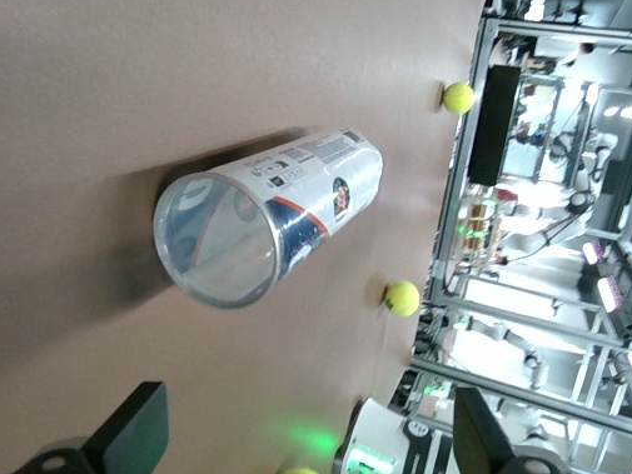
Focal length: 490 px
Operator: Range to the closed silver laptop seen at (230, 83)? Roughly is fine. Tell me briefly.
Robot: I don't see a closed silver laptop.
Operator: Locate the tennis can and estimate the distance from the camera (mm).
Robot: (269, 219), 251 millimeters
Operator: Hey, which is nearer the camera, point (352, 395) or point (85, 213)? Tell me briefly.
Robot: Point (85, 213) is nearer.
Operator: Length of the straight line joining point (54, 324) and point (260, 263)? Roughly is fine. Tell me briefly.
Robot: Approximately 99 millimeters.
